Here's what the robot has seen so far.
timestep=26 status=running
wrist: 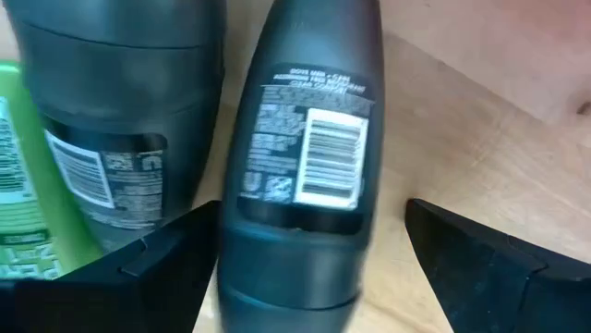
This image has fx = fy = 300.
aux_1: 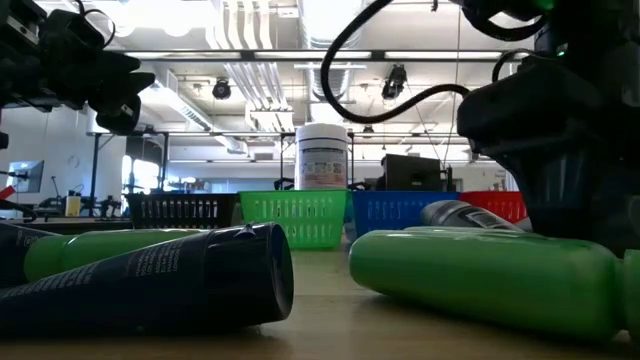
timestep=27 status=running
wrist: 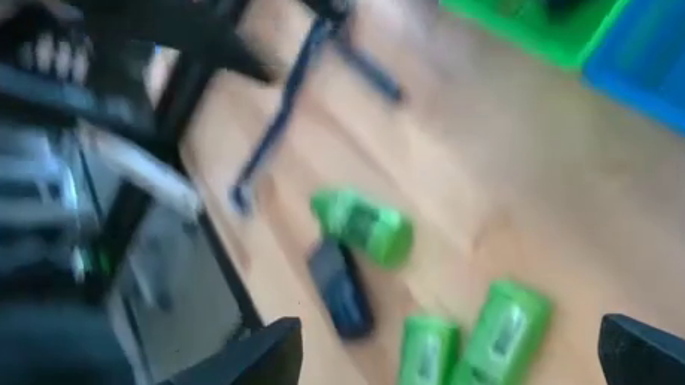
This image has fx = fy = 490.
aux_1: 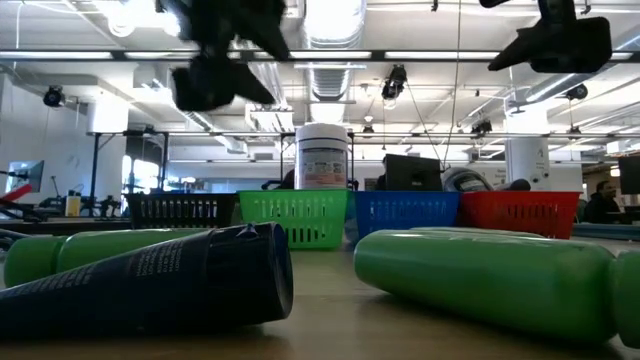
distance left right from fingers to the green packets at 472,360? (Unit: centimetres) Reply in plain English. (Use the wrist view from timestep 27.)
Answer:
The left-right offset of the green packets at 472,360 with respect to the end effector is 2.1 centimeters right.
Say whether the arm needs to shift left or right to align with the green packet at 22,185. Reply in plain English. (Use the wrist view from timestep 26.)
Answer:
Compared with the jaws, the green packet at 22,185 is off to the left.
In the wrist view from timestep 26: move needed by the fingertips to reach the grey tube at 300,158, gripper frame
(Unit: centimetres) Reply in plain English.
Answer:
To touch the grey tube at 300,158, the robot must shift its gripper 0.9 centimeters left, 3.3 centimeters up and 3.1 centimeters back.
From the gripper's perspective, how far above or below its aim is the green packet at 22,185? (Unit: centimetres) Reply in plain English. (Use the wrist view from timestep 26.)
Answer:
Seen from the wrist camera, the green packet at 22,185 sits off the gripper axis vertically, at 1.8 centimeters up.
